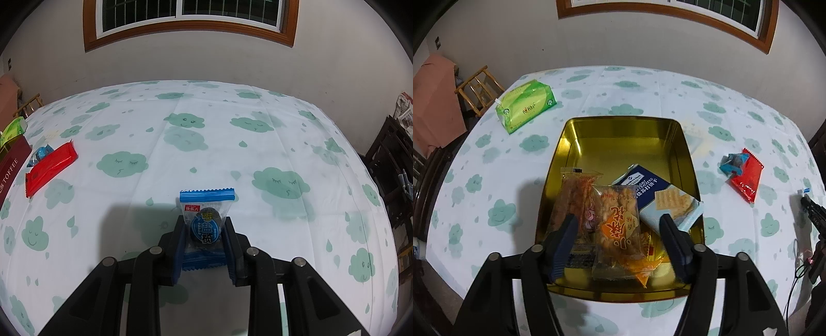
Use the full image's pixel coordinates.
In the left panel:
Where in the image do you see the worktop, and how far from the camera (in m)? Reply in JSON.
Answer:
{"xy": [258, 155], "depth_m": 0.189}

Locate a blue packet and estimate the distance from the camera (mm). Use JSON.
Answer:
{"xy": [205, 228], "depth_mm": 104}

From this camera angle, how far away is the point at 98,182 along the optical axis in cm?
15.0

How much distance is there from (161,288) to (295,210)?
14.0 cm

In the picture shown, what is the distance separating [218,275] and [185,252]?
0.03m

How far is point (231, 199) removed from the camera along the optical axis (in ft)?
0.39

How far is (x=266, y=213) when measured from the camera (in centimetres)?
13.6

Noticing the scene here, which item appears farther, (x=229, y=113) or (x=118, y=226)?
(x=229, y=113)

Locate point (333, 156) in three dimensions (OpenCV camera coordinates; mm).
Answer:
(225, -38, 205)

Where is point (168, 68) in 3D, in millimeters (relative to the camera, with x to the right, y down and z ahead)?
(-231, -747, 877)

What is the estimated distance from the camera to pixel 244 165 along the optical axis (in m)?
0.18

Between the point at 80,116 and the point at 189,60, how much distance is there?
870 millimetres

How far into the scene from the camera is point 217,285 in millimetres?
96

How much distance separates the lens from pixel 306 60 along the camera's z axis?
685 mm

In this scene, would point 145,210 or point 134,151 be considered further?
point 134,151

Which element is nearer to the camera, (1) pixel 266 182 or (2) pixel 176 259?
(2) pixel 176 259

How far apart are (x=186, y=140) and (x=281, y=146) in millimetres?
135

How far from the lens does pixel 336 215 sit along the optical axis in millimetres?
134

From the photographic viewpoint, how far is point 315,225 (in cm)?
12.7
